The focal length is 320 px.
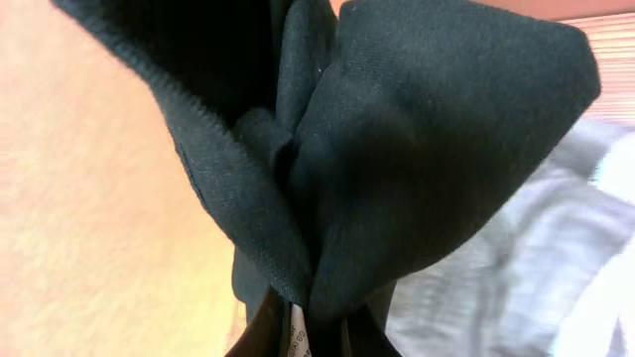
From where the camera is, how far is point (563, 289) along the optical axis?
23.3 centimetres

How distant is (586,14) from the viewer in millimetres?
323

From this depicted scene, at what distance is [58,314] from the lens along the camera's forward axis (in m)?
0.355

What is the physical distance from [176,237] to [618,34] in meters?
0.540

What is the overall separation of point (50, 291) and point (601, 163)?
0.519m

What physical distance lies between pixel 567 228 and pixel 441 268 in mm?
104

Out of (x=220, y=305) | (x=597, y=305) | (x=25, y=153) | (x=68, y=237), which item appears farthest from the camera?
(x=220, y=305)

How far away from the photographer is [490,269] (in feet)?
0.855

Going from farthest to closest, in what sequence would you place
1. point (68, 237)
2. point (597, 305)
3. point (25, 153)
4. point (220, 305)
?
point (220, 305) → point (68, 237) → point (25, 153) → point (597, 305)

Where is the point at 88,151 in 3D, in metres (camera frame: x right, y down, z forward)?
(-0.241, -0.030, 0.336)

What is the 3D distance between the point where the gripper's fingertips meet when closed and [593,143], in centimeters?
22.9

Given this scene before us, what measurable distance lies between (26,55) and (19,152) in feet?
0.292

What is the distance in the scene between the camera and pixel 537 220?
23.3cm

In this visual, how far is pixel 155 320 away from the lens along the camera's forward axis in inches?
17.24

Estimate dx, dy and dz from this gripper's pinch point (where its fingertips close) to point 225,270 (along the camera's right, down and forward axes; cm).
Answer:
(-14.3, 10.8, 40.6)

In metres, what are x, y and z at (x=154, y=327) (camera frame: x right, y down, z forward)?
(-0.226, 0.204, 0.440)

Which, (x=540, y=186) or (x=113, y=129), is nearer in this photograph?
(x=540, y=186)

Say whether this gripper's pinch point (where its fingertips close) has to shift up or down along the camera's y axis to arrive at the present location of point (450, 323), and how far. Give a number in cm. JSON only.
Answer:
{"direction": "down", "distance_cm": 8.6}

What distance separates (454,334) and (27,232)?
0.412 metres

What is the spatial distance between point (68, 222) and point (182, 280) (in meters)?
0.165

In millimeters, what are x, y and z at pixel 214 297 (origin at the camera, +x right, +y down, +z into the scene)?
(-161, 184, 499)

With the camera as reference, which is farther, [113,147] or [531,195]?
[113,147]

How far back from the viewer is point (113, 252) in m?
0.378

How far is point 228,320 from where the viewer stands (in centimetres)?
53.2

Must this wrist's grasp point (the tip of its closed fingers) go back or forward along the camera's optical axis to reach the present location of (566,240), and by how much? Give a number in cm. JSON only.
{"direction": "forward", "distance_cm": 12.9}

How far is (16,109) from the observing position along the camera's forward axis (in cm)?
29.2
